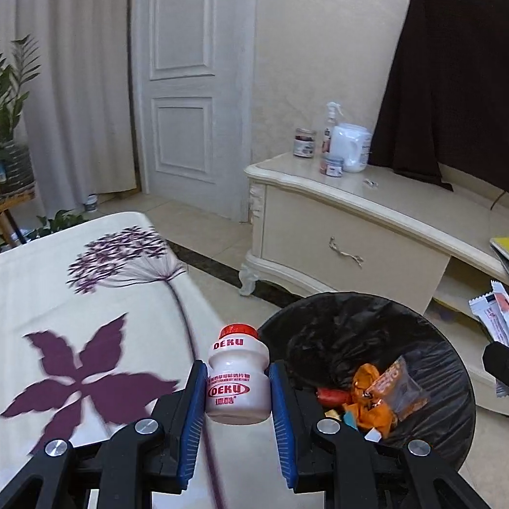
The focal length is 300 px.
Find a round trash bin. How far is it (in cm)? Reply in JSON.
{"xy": [447, 372], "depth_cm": 29.0}
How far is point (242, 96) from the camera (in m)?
1.284
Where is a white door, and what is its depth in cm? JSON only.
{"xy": [185, 80], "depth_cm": 138.7}
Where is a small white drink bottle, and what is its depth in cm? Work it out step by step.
Pixel: (238, 381)
Opposite edges: (208, 374), (266, 374)
Size in the image = 266 - 208 = 58 px
Actual size: about 2.2 cm
Depth = focal length * actual size / size in the image = 300 * 2.2 / 58 = 11.4 cm
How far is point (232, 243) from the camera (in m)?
1.552
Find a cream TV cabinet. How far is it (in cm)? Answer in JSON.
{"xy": [346, 225], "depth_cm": 80.3}
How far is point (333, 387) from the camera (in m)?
0.365
